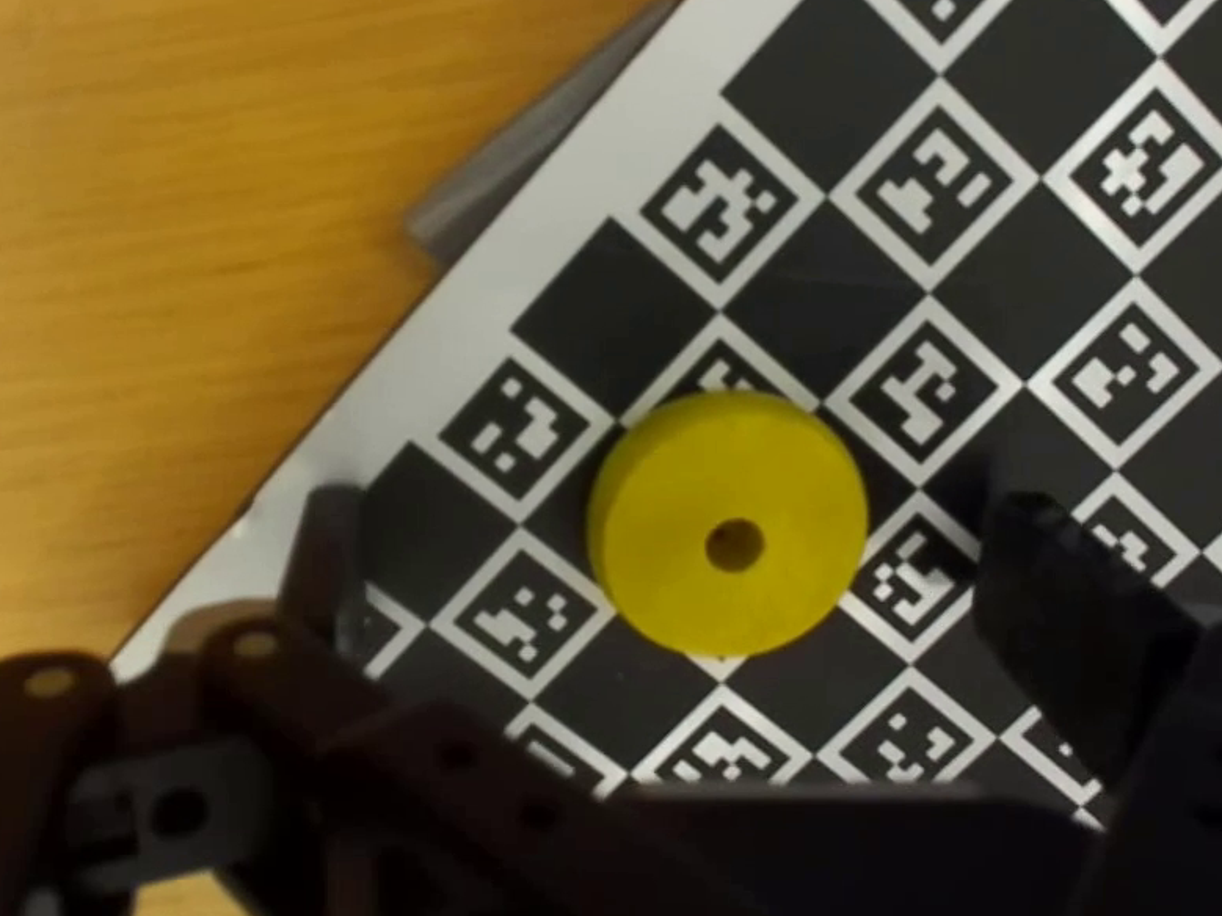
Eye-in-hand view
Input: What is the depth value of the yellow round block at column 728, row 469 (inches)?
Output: 5.9 in
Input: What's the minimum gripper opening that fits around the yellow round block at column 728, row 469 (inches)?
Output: 1.5 in
